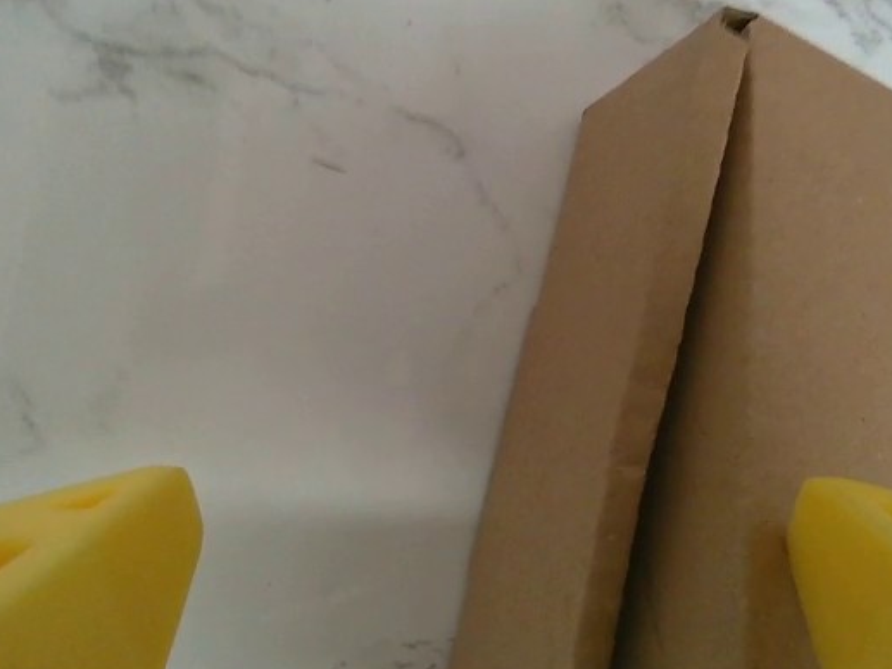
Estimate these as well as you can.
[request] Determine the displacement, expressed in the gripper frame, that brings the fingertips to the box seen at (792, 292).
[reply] right: 48 millimetres, up: 19 millimetres, forward: 29 millimetres
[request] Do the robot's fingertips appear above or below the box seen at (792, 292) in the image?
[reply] below
